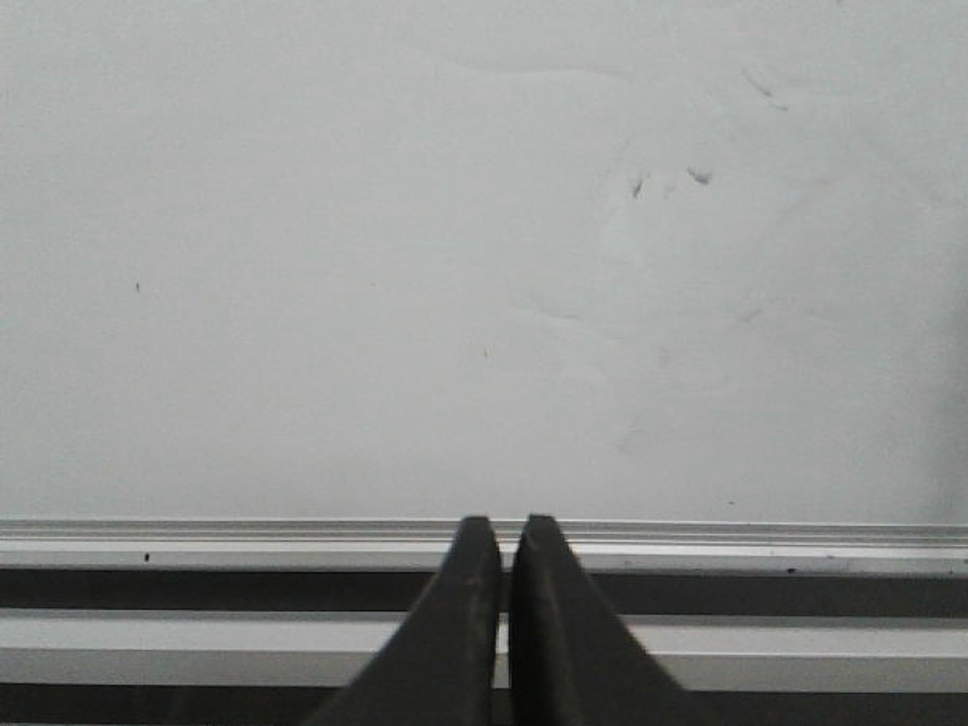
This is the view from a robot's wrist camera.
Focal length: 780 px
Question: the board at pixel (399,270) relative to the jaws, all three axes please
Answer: Left: 3.1 cm / up: 1.1 cm / forward: 13.4 cm

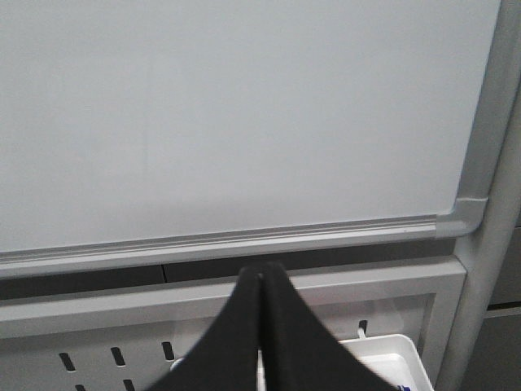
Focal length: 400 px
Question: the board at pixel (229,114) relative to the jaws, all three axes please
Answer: Left: 1.8 cm / up: 3.1 cm / forward: 12.3 cm

